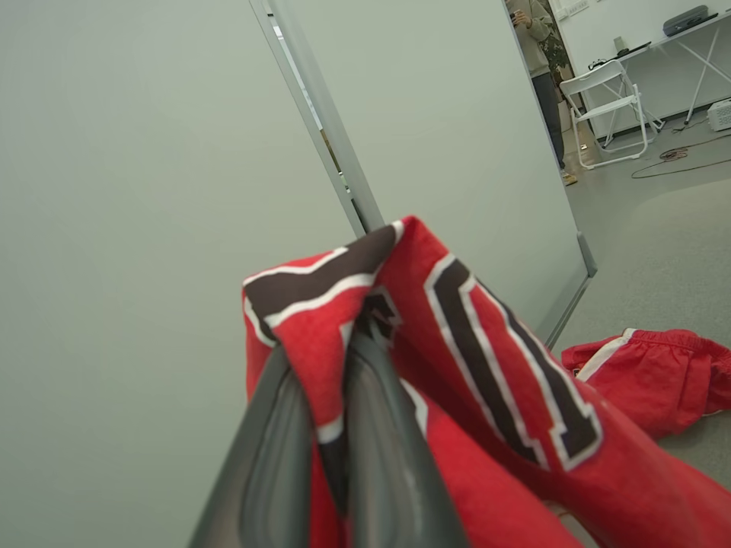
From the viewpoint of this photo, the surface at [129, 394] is 0.44 m away.
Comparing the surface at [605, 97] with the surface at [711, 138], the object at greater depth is the surface at [605, 97].
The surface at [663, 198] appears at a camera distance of 1.11 m.
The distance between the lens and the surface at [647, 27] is 3.11 m.
